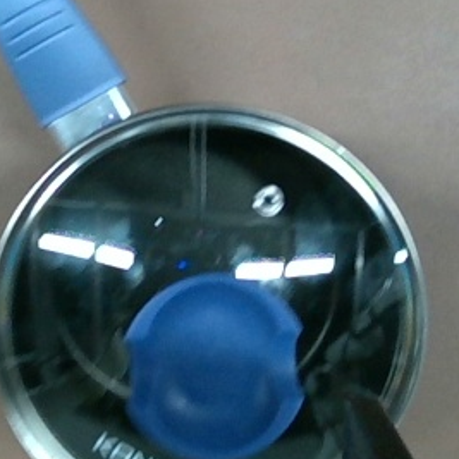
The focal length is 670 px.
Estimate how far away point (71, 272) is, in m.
0.257
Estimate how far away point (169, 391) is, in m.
0.212
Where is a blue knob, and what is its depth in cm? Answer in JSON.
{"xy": [210, 365], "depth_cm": 21.4}
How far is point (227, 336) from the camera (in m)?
0.214
